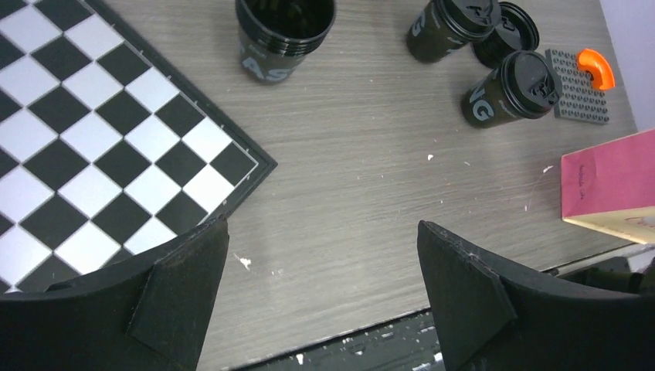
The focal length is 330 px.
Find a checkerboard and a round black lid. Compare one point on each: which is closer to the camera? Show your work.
Checkerboard: at (128, 160), depth ≈ 31.1 cm
Round black lid: at (533, 77), depth ≈ 41.4 cm
Depths: 31.1 < 41.4
Answer: checkerboard
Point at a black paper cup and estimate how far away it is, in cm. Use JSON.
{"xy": [514, 34], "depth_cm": 51.4}
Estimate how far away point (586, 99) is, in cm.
59.7
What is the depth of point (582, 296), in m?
0.06
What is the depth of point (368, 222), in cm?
41.1
